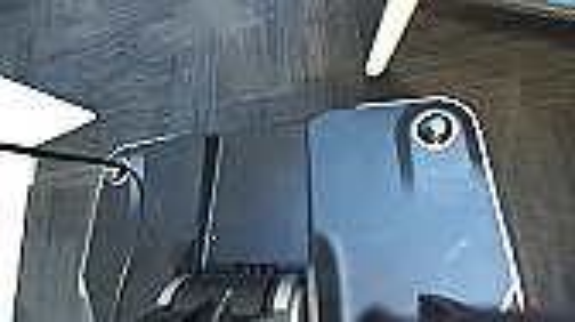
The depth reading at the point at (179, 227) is 51 cm.
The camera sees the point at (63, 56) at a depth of 111 cm.
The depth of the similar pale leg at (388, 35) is 59 cm.
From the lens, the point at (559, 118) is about 61 cm away.
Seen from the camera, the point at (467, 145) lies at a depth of 39 cm.
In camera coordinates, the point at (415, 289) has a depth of 36 cm.
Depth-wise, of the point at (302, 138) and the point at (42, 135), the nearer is the point at (302, 138).
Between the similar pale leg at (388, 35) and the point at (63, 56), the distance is 116 cm.
